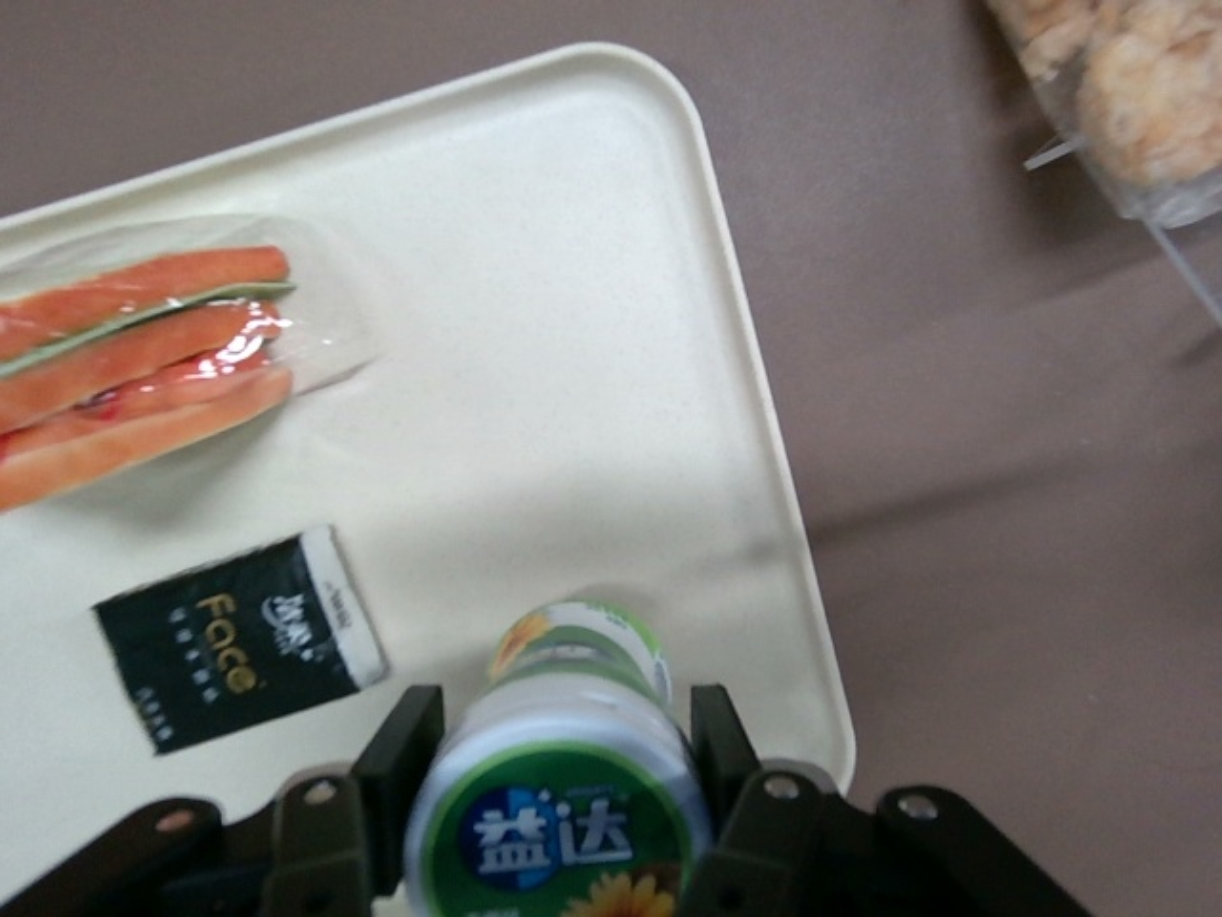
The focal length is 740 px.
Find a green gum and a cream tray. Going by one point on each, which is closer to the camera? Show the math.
Green gum: pixel (564, 767), depth ≈ 12.3 cm
Cream tray: pixel (575, 383), depth ≈ 24.4 cm
Depths: 12.3 < 24.4
Answer: green gum
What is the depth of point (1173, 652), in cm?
25.0
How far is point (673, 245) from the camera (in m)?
0.238
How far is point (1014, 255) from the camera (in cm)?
23.6
